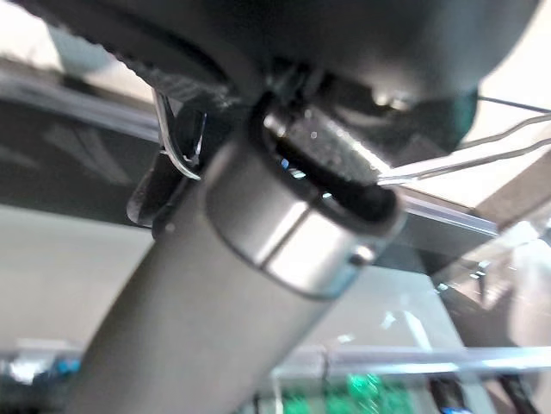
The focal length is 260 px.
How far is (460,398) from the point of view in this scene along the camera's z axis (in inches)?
17.99

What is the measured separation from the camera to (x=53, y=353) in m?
0.262

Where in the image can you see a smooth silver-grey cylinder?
[214, 293]

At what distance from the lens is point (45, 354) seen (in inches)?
10.20
